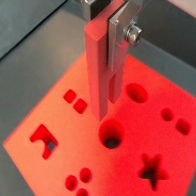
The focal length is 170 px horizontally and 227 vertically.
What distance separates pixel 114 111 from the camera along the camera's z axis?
262mm

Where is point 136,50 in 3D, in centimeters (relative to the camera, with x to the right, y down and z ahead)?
(9.1, -8.3, 38.3)

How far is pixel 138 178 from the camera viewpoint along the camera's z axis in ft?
0.712

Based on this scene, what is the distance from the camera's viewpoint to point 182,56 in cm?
35.2

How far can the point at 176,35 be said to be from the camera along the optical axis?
0.343 m

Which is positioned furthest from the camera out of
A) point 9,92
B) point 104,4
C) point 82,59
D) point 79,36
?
point 79,36

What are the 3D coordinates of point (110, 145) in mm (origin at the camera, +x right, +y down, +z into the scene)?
(21, 59, 282)

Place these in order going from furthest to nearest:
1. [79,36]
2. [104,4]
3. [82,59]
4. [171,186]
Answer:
1. [79,36]
2. [82,59]
3. [171,186]
4. [104,4]

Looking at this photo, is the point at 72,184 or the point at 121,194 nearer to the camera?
the point at 121,194

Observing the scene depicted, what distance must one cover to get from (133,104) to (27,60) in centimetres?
27.6

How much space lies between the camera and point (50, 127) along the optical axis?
0.850 feet

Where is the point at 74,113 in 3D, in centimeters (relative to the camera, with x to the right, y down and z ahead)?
(-3.6, 1.8, 26.6)

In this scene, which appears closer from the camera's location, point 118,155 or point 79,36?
point 118,155

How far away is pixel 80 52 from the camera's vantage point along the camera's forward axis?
1.296 ft

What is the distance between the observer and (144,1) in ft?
0.322

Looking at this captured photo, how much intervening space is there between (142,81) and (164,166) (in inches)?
4.28

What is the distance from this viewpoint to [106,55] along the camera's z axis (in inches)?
5.22

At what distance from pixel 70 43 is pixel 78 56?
41mm

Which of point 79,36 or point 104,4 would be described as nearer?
point 104,4

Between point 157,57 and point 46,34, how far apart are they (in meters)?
0.283

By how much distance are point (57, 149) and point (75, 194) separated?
0.181 feet

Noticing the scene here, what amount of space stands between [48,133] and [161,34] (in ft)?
0.925

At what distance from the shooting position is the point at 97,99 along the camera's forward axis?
0.168 m
